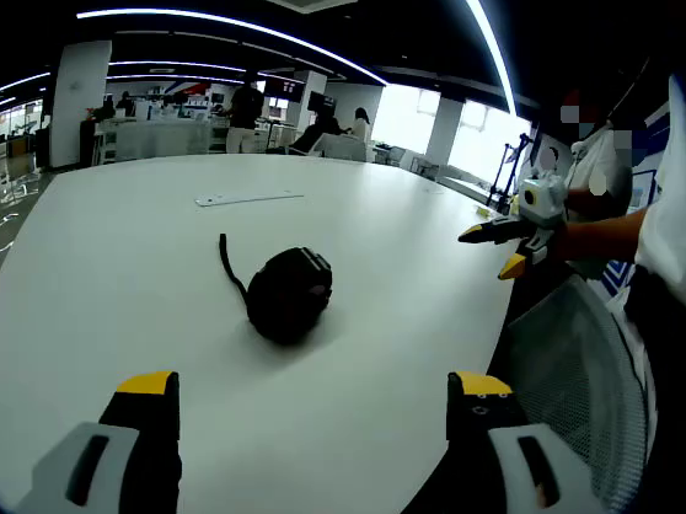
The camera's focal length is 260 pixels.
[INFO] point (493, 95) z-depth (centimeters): 426
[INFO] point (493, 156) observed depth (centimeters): 463
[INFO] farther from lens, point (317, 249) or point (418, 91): point (418, 91)
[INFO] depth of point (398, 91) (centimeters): 561
